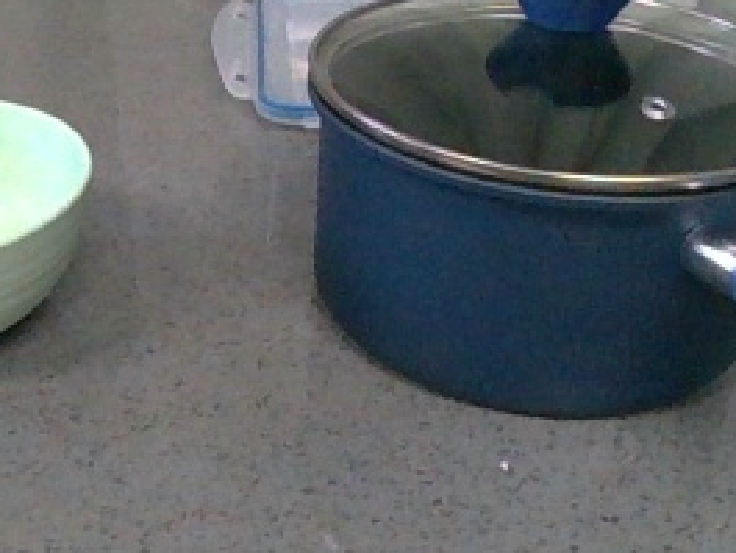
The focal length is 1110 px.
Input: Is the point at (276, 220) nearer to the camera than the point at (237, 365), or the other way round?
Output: point at (237, 365)
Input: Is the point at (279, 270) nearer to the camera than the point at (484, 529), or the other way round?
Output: point at (484, 529)
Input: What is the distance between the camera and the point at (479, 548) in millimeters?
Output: 316
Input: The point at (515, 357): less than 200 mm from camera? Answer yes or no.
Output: No.
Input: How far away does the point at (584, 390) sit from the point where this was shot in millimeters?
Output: 362
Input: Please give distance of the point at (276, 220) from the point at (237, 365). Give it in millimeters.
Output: 107
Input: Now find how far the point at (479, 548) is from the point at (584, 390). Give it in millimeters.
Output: 72
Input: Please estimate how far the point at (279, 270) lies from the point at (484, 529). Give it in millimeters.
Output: 153
